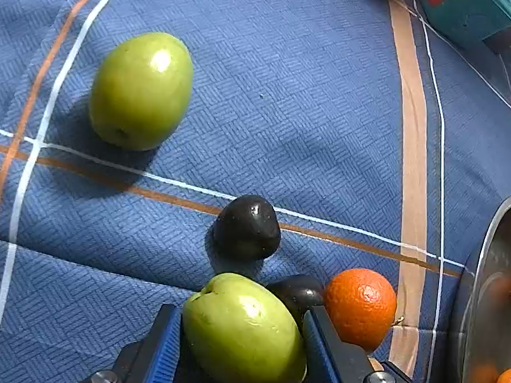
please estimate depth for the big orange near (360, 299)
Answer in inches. I'd say 5.2 in.
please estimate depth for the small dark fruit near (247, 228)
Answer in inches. I'd say 5.3 in.
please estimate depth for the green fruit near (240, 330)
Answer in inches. I'd say 4.3 in.
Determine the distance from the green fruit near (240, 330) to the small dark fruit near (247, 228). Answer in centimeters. It comes to 4.2 cm.
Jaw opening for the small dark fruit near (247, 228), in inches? Roughly 1.0 in.
